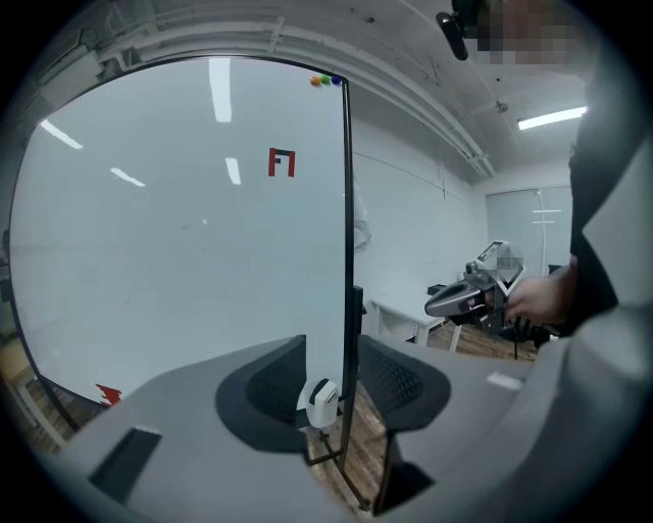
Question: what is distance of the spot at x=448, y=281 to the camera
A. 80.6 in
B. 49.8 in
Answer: A

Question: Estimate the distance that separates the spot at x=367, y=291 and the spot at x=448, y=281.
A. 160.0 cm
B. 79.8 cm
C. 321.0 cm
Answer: A

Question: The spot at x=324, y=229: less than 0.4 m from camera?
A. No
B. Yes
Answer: B

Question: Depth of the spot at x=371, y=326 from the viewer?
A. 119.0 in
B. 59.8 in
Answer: B

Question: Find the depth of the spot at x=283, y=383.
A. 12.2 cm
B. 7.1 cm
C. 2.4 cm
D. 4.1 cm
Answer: B

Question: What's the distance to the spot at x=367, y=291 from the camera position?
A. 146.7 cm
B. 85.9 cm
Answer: A

